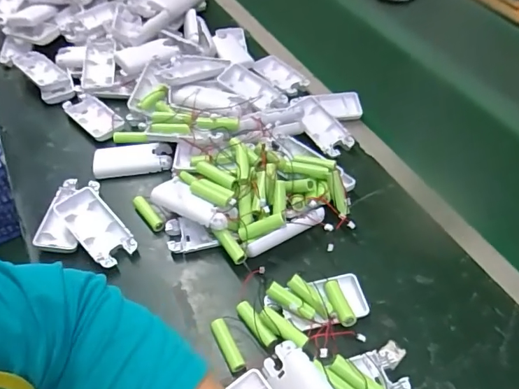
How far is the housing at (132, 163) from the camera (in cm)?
54.1
